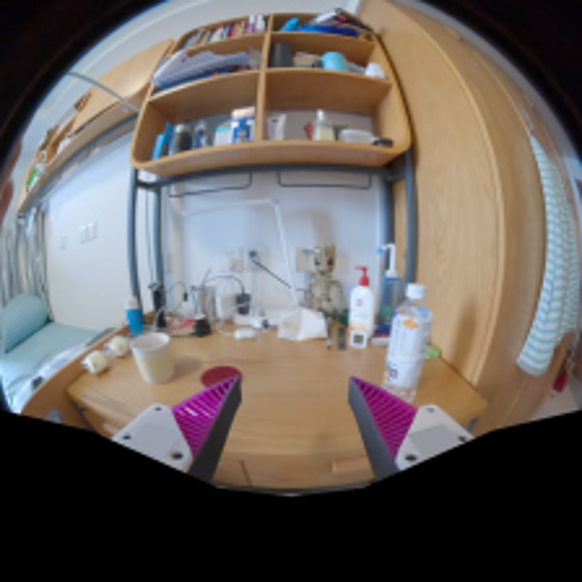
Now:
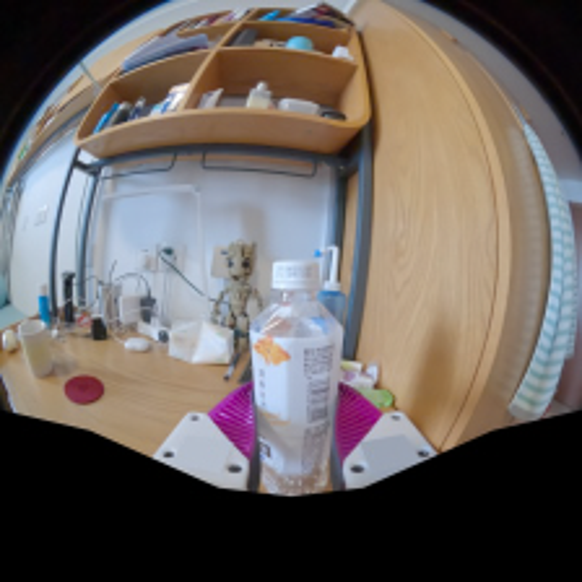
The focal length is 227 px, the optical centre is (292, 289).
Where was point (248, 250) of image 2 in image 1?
[330, 251]
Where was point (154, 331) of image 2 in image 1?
[255, 321]
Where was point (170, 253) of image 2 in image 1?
[253, 255]
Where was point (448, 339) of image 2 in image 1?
[470, 310]
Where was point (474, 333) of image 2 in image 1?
[484, 308]
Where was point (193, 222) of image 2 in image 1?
[271, 228]
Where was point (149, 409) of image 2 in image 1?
[286, 376]
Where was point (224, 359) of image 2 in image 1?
[323, 334]
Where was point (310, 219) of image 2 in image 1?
[367, 218]
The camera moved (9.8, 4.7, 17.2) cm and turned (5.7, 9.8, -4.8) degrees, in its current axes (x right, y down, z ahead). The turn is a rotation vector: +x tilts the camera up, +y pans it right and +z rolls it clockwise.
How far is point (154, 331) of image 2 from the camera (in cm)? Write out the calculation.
Match in image 1: (255, 321)
Lens distortion: too large to triangulate
Depth ≈ 46.9 cm
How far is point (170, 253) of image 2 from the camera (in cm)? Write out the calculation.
Match in image 1: (253, 255)
Lens distortion: too large to triangulate
Depth ≈ 57.9 cm
